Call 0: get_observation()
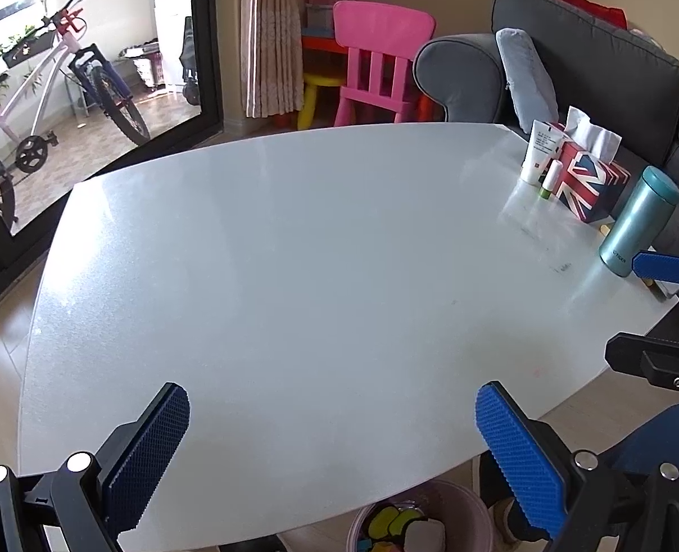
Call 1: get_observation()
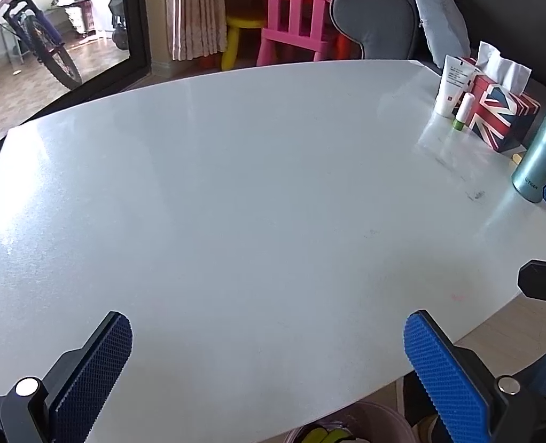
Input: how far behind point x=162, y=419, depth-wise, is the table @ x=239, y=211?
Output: 13.5 cm
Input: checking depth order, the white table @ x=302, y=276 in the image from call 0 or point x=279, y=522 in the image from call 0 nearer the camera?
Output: point x=279, y=522 in the image from call 0
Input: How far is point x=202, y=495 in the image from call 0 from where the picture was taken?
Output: 19.8 cm
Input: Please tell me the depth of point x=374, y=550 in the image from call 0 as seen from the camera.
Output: 46.9 cm
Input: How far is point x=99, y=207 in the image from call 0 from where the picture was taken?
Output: 40.9 cm
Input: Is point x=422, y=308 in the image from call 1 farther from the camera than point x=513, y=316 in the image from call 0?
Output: no
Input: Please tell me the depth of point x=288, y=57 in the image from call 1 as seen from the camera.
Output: 141.6 cm
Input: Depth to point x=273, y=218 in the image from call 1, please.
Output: 33.5 cm
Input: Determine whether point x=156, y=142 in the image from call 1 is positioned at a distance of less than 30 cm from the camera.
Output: no
